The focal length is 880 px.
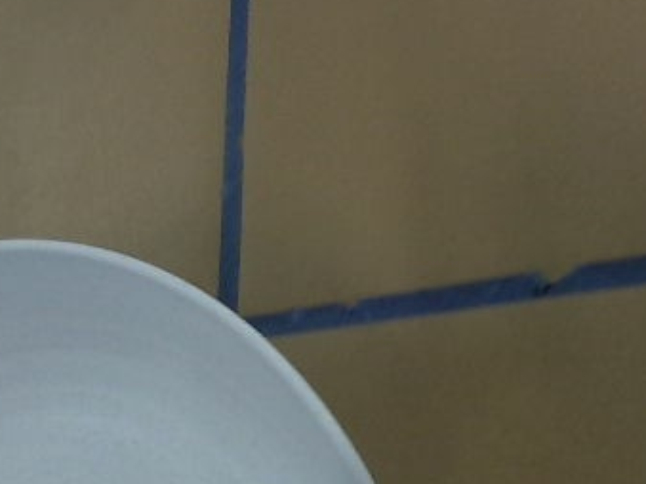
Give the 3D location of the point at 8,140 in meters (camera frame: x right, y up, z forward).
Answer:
(-0.161, 0.052, 0.467)

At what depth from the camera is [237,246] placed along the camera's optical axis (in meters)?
0.36

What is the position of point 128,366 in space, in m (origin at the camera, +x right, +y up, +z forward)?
(-0.049, -0.032, 0.223)

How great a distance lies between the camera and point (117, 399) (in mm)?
228

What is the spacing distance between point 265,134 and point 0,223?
15.6 centimetres

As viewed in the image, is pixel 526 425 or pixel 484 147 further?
pixel 484 147

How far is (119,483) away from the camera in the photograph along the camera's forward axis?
0.22 metres

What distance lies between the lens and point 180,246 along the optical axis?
38.1 centimetres

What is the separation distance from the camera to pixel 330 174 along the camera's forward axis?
13.92 inches

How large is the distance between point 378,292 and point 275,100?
0.11 m

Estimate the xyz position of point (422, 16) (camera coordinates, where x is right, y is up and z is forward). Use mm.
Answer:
(40, 89, 357)

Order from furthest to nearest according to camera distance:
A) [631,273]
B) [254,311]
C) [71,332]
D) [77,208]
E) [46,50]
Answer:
1. [46,50]
2. [77,208]
3. [254,311]
4. [631,273]
5. [71,332]

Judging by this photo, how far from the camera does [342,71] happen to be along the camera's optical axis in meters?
0.37

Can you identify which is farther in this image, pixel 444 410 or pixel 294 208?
pixel 294 208

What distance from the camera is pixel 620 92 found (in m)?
0.30

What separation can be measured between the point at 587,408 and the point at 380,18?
0.601ft

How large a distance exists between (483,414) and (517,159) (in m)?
0.09

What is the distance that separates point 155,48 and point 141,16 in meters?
0.02

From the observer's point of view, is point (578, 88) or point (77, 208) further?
point (77, 208)

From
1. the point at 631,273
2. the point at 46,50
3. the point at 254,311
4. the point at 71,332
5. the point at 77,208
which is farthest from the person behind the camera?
the point at 46,50

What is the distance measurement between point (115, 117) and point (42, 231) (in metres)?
0.07

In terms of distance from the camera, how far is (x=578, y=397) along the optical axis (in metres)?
0.27

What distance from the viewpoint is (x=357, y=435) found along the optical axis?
0.31 meters
